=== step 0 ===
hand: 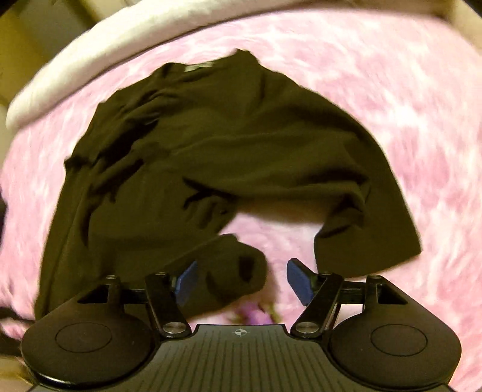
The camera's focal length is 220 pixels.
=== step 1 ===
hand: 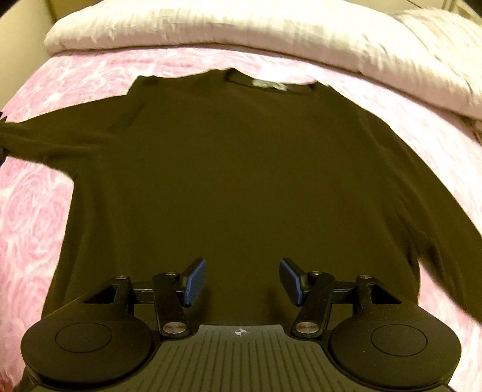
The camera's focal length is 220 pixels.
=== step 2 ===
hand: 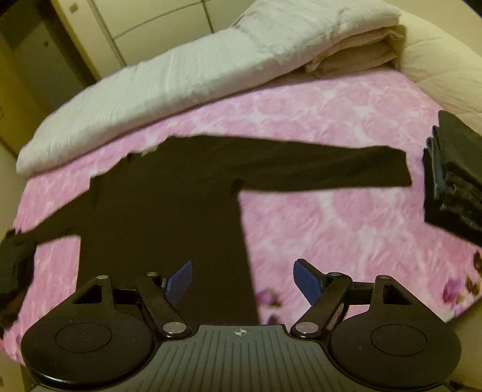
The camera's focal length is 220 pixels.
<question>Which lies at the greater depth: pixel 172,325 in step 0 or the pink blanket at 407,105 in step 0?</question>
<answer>the pink blanket at 407,105 in step 0</answer>
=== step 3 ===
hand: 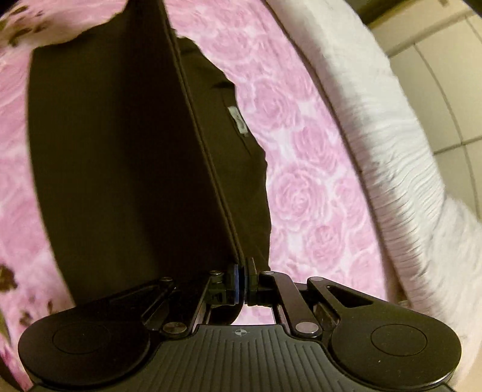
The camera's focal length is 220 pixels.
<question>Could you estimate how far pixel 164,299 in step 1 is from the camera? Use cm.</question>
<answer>7.5 cm</answer>
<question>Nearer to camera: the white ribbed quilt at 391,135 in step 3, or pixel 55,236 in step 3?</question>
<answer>pixel 55,236 in step 3</answer>
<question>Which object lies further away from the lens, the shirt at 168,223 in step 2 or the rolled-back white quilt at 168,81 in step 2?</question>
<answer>the rolled-back white quilt</answer>
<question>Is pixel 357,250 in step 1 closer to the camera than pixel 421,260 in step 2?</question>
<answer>yes</answer>
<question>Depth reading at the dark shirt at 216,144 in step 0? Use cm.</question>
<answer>20.7 cm</answer>
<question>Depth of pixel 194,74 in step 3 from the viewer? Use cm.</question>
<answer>31.9 cm</answer>
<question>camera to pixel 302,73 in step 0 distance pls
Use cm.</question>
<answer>28.0 cm</answer>
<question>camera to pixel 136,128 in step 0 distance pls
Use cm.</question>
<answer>27.0 cm</answer>
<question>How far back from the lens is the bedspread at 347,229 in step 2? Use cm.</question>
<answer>41.0 cm</answer>
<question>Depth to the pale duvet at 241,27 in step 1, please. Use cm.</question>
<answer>35.4 cm</answer>
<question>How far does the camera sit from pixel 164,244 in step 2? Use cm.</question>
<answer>47.3 cm</answer>
